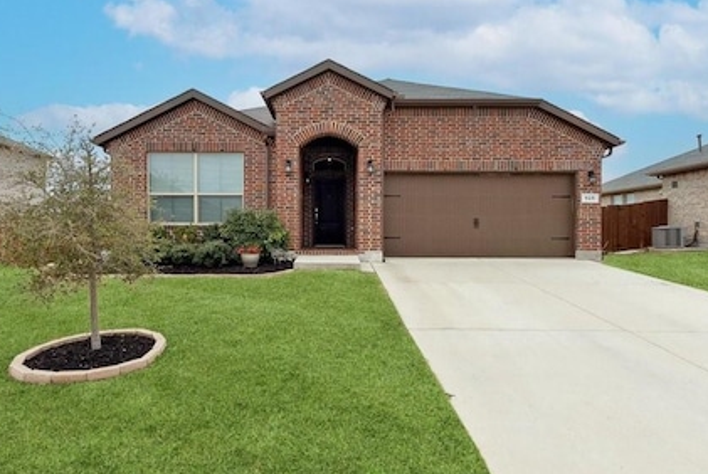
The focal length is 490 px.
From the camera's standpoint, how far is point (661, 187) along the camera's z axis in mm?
23464

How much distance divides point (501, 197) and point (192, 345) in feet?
34.5

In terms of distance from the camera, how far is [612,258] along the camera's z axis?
48.5ft

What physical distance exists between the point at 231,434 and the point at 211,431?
0.17 m

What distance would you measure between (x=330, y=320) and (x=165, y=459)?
11.6 feet

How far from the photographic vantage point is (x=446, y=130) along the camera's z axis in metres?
13.5

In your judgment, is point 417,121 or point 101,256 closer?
point 101,256

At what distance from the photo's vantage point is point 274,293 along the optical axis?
8.41m

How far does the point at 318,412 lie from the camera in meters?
3.93

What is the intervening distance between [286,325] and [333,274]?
13.5 feet

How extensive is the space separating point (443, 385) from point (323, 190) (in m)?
10.7

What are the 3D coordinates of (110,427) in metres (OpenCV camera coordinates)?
(-1.88, 1.47, 3.64)

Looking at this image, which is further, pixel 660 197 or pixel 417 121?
pixel 660 197

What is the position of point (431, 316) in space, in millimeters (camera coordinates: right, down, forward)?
(1117, 1184, 7326)

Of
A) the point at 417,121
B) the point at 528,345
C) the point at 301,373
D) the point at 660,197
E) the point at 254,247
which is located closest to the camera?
the point at 301,373

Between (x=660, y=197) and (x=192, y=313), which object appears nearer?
(x=192, y=313)

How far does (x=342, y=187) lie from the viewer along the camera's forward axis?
14830 mm

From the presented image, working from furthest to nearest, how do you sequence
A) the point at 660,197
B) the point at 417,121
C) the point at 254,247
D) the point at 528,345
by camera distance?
1. the point at 660,197
2. the point at 417,121
3. the point at 254,247
4. the point at 528,345

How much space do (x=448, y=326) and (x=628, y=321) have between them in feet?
9.06

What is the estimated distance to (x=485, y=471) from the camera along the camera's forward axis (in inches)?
128

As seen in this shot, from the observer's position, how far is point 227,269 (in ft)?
36.2

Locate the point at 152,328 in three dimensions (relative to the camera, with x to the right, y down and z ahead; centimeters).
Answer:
(-262, 119, 619)

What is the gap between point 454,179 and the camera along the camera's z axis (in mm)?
13751
